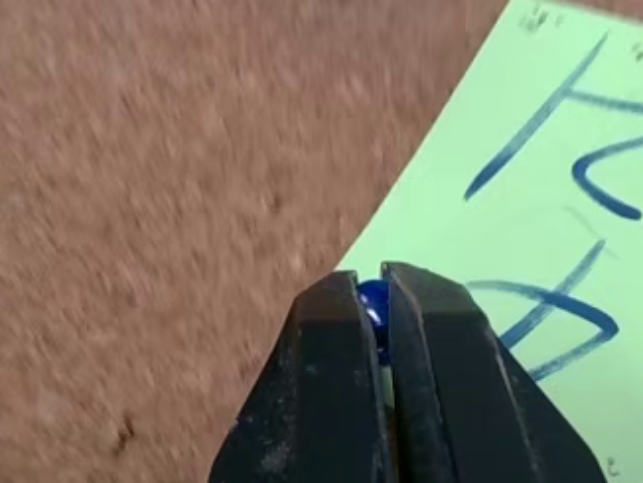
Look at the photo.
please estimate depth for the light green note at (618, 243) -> Around 113 mm.
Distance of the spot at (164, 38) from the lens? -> Looks like 138 mm.
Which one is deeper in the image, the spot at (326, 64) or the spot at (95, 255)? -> The farther one is the spot at (326, 64).
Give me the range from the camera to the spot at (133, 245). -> I'd say 118 mm.
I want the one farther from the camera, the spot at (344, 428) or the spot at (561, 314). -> I'd go with the spot at (561, 314).
